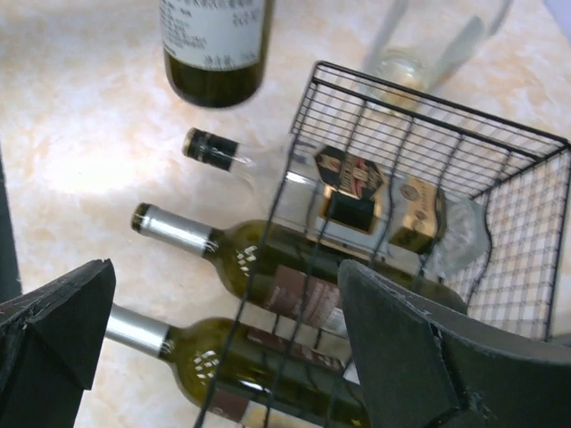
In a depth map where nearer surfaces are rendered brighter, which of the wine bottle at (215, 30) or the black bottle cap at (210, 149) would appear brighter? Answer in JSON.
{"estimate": "the wine bottle"}
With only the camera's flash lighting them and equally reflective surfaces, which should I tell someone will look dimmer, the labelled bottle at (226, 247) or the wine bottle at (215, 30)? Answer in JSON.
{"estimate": "the labelled bottle"}
